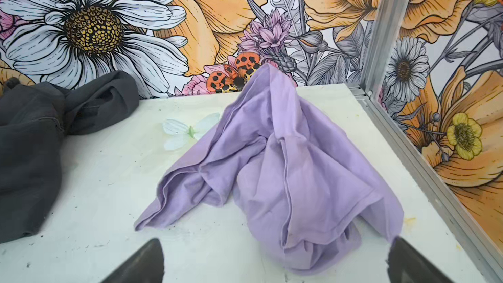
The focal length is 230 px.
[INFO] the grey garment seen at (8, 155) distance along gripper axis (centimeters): 16.3
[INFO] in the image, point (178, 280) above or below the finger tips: below
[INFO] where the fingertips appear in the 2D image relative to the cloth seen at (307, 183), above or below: below
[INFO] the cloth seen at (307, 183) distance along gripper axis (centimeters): 11.6
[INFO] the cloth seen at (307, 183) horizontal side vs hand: right
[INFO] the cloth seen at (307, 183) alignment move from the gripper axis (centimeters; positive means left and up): (-3.5, -6.9)
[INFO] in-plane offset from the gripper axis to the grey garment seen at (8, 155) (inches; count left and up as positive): (12.3, -2.6)
